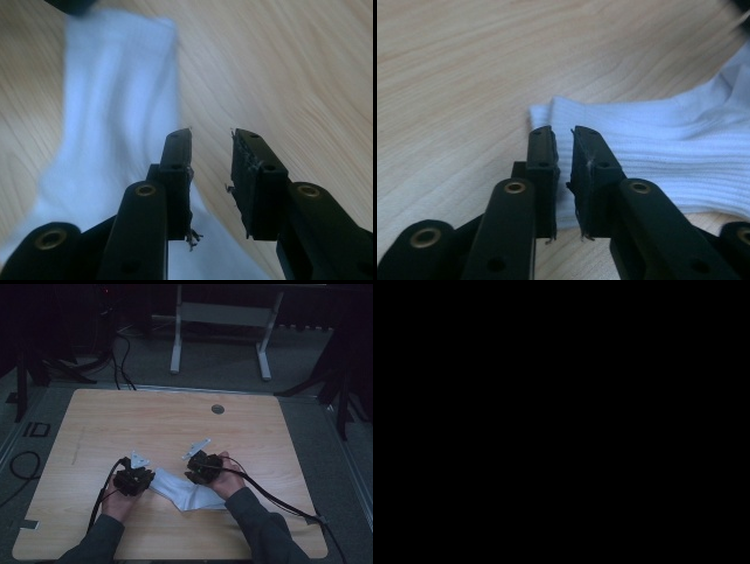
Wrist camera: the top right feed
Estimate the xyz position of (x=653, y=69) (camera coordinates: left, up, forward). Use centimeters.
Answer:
(-6.3, 5.0, 18.5)

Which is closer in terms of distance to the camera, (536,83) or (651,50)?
(536,83)

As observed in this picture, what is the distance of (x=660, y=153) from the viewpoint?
0.433 ft

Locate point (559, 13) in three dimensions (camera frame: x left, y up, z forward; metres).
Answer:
(0.004, 0.100, 0.200)

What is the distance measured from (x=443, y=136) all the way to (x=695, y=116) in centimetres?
15.1

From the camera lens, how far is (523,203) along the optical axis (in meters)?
0.066

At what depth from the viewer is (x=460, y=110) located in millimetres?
153

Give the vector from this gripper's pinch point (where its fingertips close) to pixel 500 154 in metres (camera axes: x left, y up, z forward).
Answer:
(0.035, -0.001, 0.030)

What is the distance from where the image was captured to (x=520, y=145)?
148 mm

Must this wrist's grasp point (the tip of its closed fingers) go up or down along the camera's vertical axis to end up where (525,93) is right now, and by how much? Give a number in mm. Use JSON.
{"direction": "up", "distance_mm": 38}

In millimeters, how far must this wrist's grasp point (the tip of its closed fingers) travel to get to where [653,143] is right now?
54

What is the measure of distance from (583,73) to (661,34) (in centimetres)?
7.6

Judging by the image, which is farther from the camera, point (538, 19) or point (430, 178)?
point (538, 19)

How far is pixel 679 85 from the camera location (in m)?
0.180

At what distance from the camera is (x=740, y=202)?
127mm

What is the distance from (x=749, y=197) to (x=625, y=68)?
10.5 centimetres

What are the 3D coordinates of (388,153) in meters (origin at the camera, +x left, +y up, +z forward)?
(0.100, -0.008, 0.136)

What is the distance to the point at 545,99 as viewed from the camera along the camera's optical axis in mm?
164

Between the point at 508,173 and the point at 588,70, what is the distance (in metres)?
0.090

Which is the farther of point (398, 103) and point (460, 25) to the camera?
point (460, 25)

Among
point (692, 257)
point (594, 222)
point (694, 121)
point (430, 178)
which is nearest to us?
point (692, 257)

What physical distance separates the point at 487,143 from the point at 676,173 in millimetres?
104

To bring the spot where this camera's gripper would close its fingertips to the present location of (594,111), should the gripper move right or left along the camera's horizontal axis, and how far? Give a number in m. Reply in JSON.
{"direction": "right", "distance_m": 0.020}

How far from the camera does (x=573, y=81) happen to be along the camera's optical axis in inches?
6.79

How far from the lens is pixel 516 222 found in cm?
5.9

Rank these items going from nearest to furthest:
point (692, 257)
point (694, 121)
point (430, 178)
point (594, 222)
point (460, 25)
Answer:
point (692, 257), point (594, 222), point (430, 178), point (694, 121), point (460, 25)

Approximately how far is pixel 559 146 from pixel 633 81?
7.9cm
